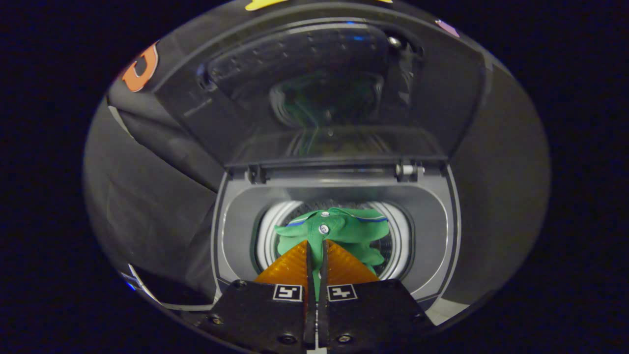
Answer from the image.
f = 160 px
Estimate the camera's range to the spot at pixel x=334, y=164. In inches, please. Number only. Answer: 9.0
Could you check which is nearer to the camera, the top-loading washing machine @ x=432, y=225 or the spot at pixel x=261, y=223? Answer: top-loading washing machine @ x=432, y=225
Report the depth value at the spot at pixel x=243, y=151. In inches, please. Number only. Answer: 8.3
For this image, is the spot at pixel x=265, y=263 less than 20 inches away from the camera? Answer: yep
